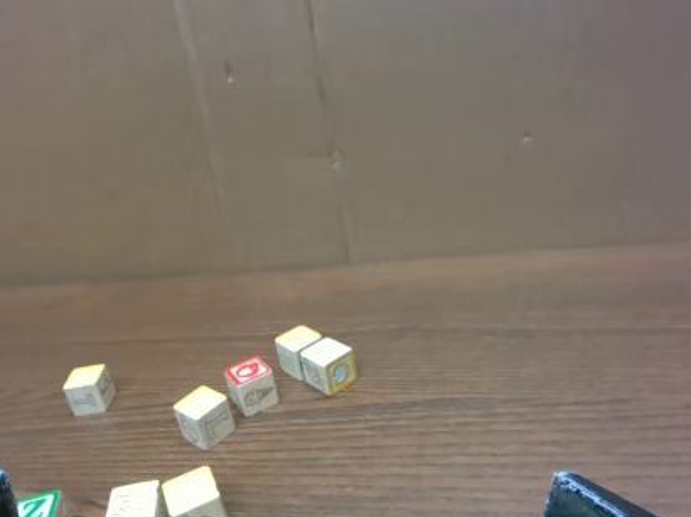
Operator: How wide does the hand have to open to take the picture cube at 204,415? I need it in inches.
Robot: 1.7
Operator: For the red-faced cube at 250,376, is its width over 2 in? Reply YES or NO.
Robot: NO
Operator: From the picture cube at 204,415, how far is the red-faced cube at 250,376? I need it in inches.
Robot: 1.9
